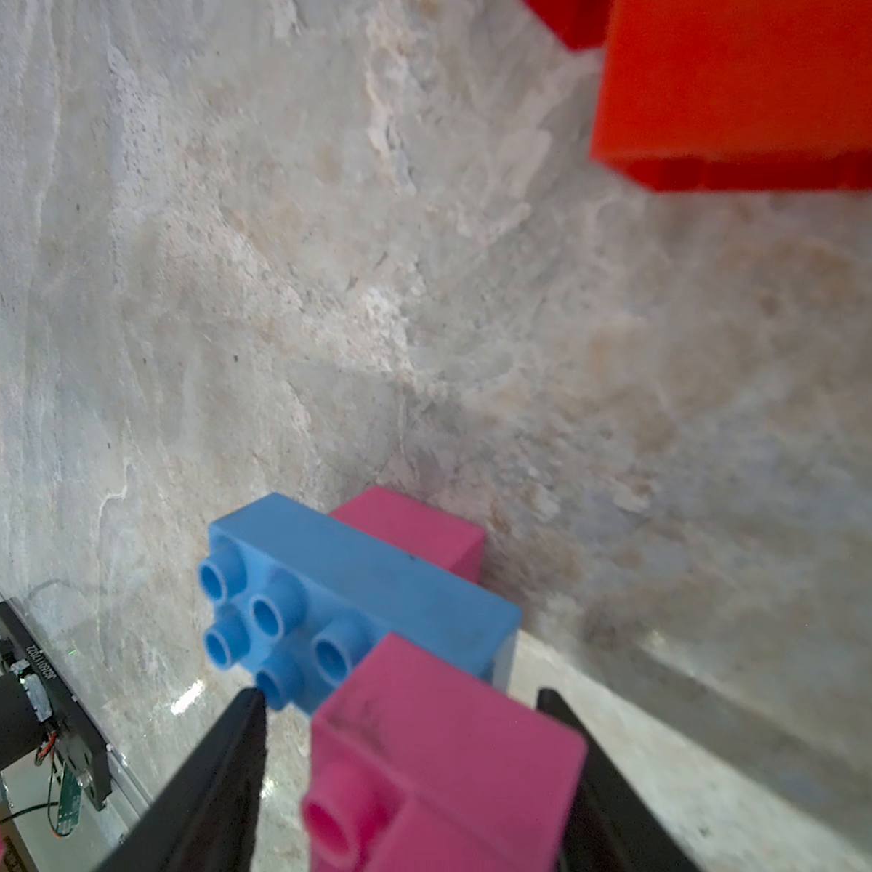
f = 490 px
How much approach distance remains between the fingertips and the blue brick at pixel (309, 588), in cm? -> ~0.7 cm.
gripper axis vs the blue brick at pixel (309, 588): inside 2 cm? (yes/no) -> No.
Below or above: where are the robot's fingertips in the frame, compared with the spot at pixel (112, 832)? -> Above.
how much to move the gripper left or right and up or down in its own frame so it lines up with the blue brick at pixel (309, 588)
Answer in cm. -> 1.9 cm to the left, 2.4 cm up.
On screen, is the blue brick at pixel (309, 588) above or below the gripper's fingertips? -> Above.
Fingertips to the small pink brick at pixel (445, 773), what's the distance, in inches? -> ~1.5 in.
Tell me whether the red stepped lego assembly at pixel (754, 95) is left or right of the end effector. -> Right.
